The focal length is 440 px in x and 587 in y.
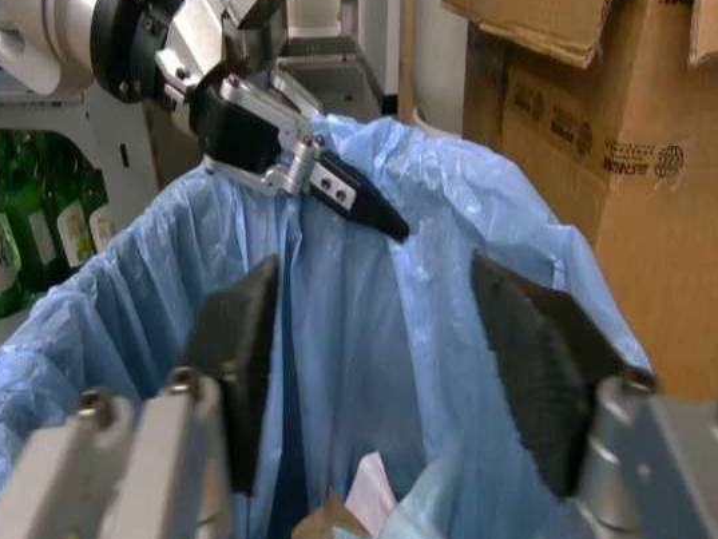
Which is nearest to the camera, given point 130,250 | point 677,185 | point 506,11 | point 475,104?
point 130,250

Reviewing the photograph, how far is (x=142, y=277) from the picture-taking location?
223 millimetres

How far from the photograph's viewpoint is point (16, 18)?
24.1 cm

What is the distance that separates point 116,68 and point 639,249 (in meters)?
0.504

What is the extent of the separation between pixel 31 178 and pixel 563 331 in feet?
2.549

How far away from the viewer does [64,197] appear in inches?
25.37

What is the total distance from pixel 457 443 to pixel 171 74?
0.227 m

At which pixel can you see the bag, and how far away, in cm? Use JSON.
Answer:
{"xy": [416, 306], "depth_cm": 26.5}

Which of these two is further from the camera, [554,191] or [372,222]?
[554,191]

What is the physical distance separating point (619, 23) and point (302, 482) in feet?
1.395

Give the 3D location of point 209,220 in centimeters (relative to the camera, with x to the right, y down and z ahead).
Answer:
(-8.9, -2.2, 25.1)

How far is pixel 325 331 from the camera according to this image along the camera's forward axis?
29.8cm

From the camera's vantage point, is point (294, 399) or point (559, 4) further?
point (559, 4)

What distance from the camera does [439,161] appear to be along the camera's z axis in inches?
9.63

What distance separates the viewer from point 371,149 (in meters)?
0.251

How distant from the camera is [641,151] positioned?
17.42 inches

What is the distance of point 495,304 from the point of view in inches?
4.75

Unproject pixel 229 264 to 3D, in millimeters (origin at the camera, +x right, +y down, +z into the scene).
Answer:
(-81, -2, 265)
